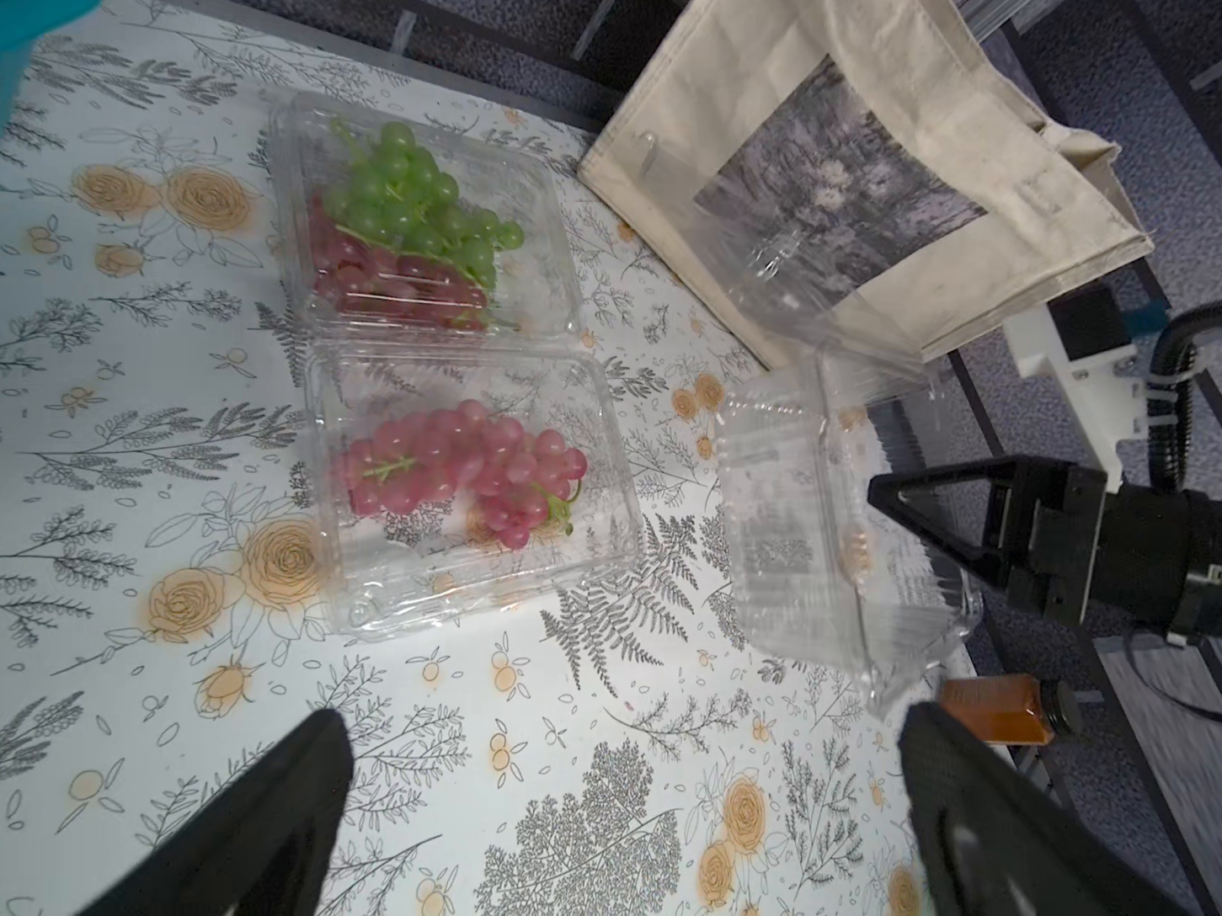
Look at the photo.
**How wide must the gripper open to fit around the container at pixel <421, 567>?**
Probably around 20.6 cm.

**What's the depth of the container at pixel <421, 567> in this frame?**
About 31.3 cm.

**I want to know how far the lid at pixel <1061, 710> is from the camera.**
Around 48.7 cm.

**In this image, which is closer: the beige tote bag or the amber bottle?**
The beige tote bag.

